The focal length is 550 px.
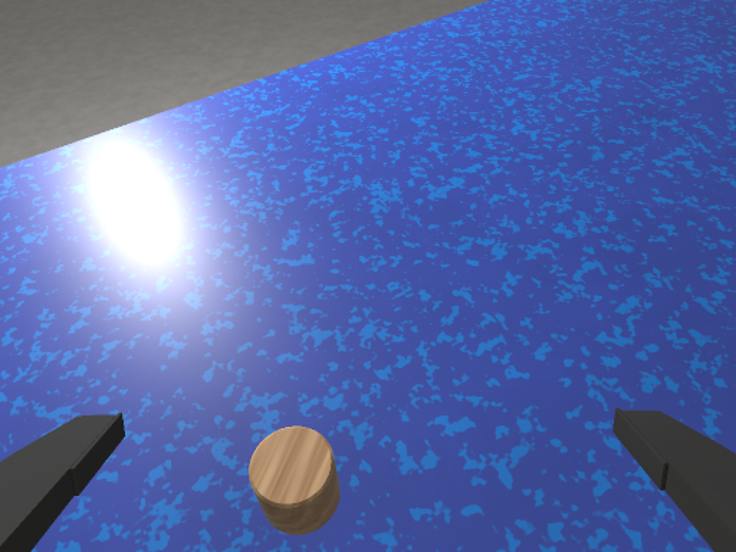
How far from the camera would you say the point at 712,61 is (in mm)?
472

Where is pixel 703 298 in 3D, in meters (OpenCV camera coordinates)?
(0.176, 0.012, 0.289)

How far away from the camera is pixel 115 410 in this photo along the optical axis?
0.847 feet

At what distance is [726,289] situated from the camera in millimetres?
292

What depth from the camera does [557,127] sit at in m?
0.411

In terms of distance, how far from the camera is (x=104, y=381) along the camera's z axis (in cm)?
27.0

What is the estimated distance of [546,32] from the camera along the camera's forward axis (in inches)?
20.78

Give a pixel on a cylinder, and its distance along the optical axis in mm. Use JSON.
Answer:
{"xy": [295, 479], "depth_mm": 201}

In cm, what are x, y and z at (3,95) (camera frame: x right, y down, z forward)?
(-155.0, -76.7, 234.0)

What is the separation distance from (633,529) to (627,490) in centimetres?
1.5

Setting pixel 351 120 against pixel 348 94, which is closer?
pixel 351 120

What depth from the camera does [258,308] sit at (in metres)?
0.299

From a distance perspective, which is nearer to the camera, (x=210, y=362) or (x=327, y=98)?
(x=210, y=362)

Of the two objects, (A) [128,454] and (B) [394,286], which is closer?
(A) [128,454]

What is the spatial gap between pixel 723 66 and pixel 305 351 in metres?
0.436

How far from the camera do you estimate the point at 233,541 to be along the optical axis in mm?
215

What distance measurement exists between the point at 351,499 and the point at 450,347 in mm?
89

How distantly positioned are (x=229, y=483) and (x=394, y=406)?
7.9 centimetres
